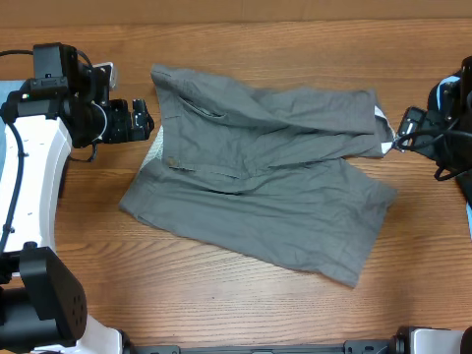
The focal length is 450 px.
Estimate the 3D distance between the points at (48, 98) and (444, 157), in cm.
53.4
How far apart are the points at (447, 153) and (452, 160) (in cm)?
1.9
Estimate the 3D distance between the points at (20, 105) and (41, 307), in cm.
24.8
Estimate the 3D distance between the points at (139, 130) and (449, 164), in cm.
47.7
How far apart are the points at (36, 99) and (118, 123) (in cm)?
17.8
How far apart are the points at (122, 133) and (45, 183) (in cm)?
24.0
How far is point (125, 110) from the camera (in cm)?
71.3
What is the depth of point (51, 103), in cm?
54.0
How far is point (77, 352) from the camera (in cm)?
54.4
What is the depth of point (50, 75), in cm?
60.5
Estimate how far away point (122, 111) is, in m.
0.712
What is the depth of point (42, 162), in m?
0.493
